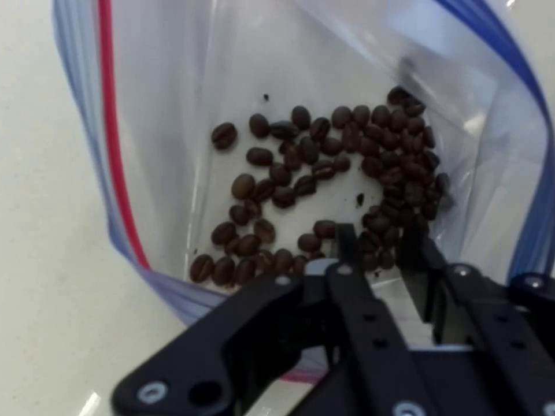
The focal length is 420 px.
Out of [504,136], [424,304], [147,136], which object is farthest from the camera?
[504,136]

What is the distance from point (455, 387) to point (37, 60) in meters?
0.162

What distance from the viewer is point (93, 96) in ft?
0.511

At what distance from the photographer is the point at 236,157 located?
17.1 cm

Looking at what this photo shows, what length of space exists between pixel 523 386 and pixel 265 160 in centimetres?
12.2

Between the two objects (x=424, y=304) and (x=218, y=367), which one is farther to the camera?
(x=424, y=304)

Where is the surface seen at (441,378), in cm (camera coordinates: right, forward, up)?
(3.4, 8.5, -3.5)

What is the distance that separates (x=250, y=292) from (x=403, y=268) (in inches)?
3.01

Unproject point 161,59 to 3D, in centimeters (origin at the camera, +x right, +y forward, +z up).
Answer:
(-4.3, 16.2, 5.6)

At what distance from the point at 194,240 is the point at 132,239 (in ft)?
0.074

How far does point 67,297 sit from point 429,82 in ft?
0.578

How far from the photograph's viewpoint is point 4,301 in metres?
0.150

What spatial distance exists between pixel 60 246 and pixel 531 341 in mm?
147

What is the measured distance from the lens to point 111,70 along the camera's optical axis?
15.7cm

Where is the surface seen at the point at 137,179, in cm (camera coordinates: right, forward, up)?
(-5.2, 16.1, 1.1)

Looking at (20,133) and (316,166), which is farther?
(316,166)

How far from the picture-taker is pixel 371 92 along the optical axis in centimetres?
18.7

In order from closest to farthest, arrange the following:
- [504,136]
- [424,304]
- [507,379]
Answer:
1. [507,379]
2. [424,304]
3. [504,136]

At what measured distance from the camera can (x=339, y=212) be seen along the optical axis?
0.603 ft

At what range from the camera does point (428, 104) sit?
19.4 centimetres

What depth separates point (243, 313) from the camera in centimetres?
10.5

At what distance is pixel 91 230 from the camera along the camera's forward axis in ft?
0.514

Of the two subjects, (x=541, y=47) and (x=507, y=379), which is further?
(x=541, y=47)
